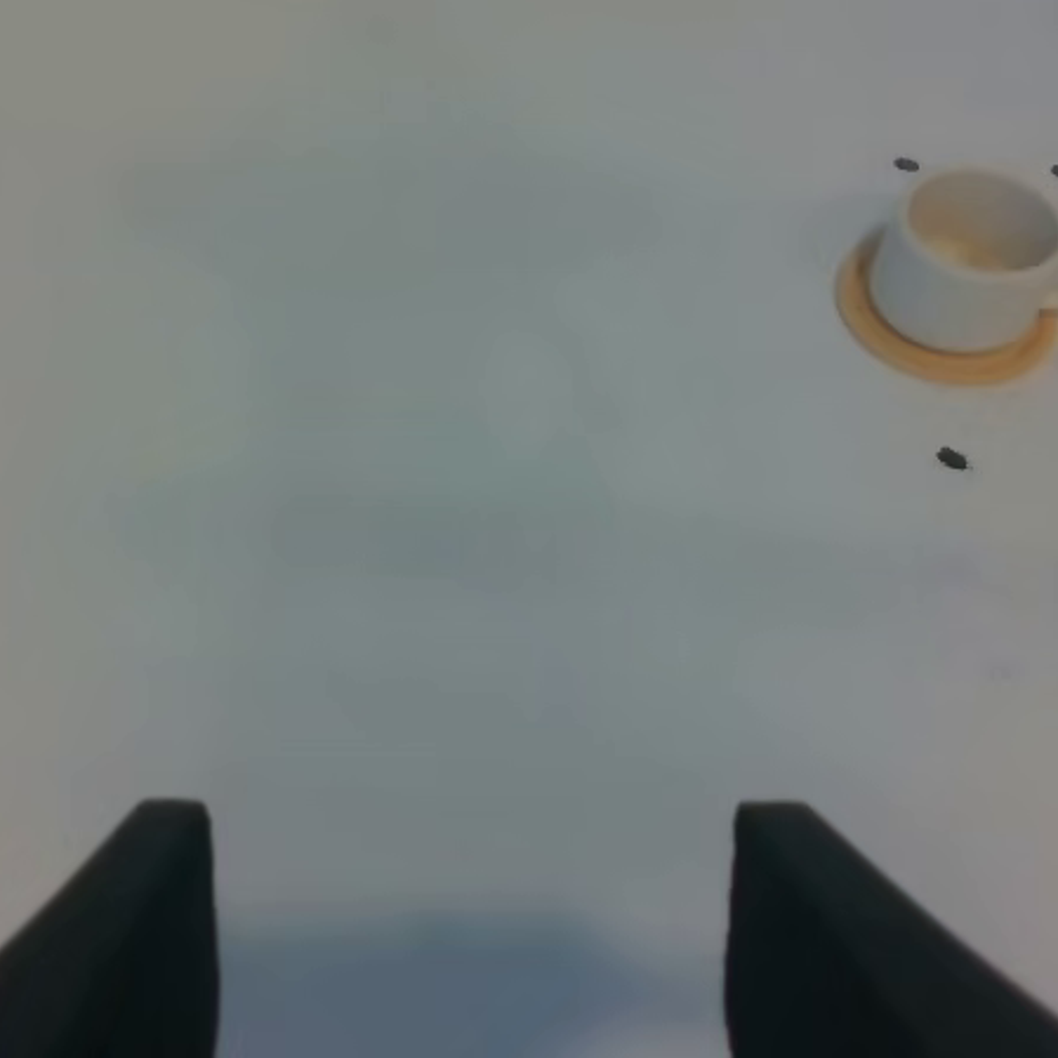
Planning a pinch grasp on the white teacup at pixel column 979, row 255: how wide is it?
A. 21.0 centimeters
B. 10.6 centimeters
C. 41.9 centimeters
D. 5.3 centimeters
D
